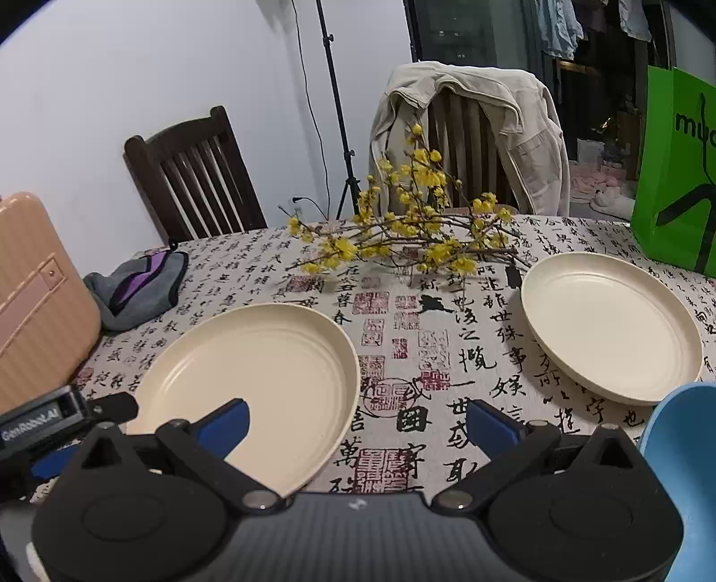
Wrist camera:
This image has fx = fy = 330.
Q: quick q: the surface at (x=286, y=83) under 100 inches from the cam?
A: yes
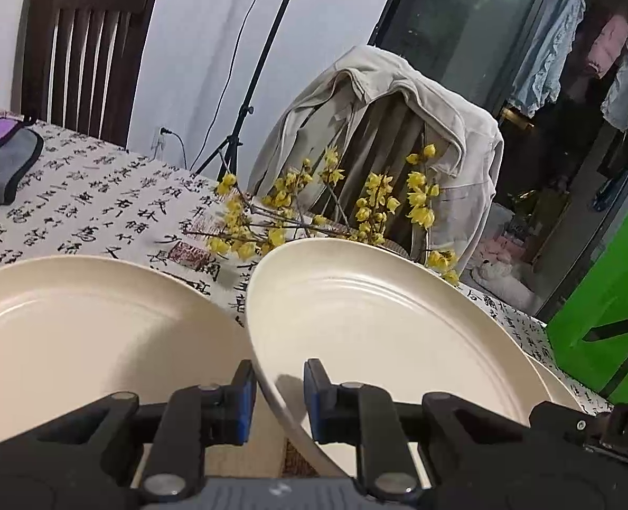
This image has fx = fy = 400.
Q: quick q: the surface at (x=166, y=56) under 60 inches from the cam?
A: yes
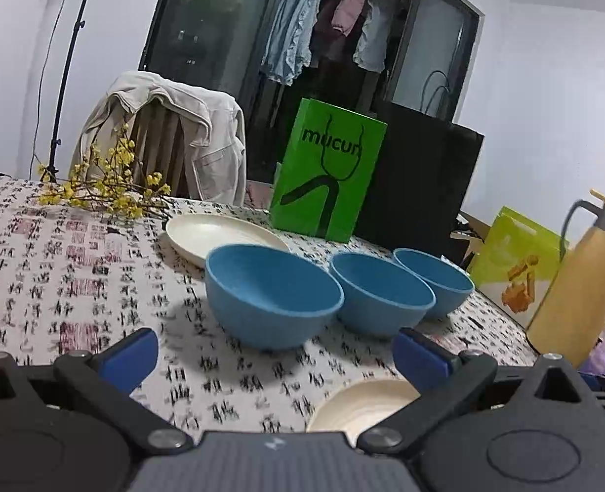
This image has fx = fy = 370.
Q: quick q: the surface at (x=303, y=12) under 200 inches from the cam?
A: yes
